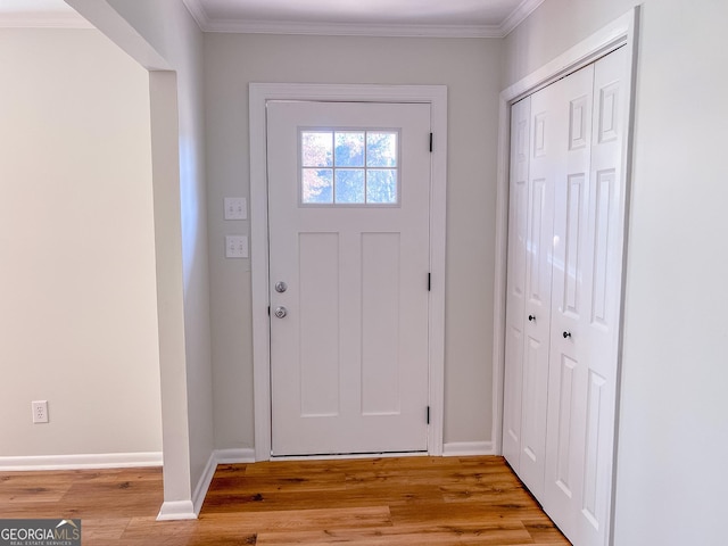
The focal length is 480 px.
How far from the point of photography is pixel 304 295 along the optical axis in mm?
2689

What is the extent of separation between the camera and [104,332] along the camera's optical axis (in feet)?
8.55

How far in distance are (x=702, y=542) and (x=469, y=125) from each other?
2097 mm

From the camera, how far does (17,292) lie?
8.32ft

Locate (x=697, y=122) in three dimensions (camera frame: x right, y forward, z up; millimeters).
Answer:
(892, 1285, 403)

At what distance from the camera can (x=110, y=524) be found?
216 cm

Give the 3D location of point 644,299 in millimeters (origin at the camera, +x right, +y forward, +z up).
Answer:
(874, 1498, -83)

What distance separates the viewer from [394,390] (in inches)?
109

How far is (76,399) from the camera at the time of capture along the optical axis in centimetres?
263

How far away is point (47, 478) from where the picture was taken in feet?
8.39

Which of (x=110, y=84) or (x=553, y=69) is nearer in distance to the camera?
(x=553, y=69)

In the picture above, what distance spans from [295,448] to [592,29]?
97.8 inches

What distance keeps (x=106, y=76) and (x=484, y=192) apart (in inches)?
82.6

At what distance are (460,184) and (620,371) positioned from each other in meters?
1.39

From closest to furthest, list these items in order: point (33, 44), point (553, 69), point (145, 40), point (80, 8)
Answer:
point (80, 8)
point (145, 40)
point (553, 69)
point (33, 44)

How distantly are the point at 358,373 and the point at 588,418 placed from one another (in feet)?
4.13

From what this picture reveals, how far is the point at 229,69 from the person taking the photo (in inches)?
100

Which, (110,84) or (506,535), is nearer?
(506,535)

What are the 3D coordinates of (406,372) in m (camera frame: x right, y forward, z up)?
(0.25, 2.77, -0.57)

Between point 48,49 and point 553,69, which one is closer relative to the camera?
point 553,69

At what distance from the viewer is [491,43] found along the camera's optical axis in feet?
8.66

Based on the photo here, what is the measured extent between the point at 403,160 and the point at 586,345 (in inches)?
53.3

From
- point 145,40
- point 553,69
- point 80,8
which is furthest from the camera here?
point 553,69
